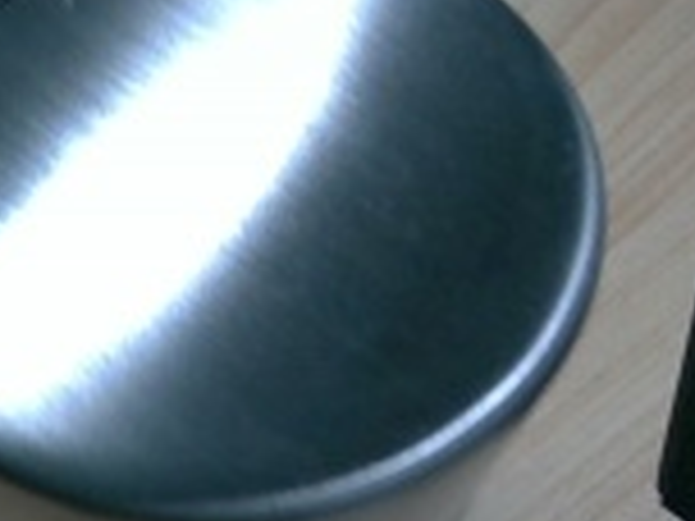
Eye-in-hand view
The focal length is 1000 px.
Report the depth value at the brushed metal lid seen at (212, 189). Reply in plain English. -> It's roughly 2.8 inches from the lens.
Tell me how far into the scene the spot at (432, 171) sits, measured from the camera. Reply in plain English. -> About 2.9 inches from the camera.
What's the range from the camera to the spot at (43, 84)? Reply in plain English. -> Approximately 2.9 inches.
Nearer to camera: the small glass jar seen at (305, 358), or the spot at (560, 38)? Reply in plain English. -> This image doesn't seem to have a small glass jar in it.
